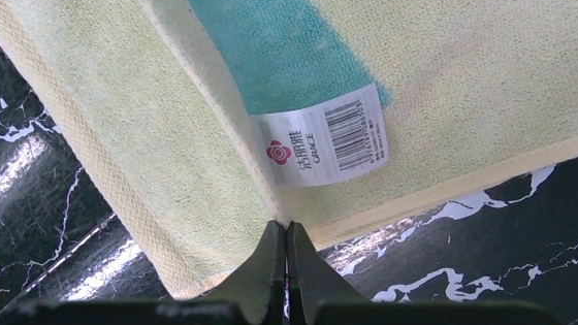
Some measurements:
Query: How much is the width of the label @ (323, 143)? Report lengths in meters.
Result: about 0.031 m
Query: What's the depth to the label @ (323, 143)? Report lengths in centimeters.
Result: about 15.0 cm
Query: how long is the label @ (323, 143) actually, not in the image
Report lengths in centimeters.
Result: about 4.5 cm
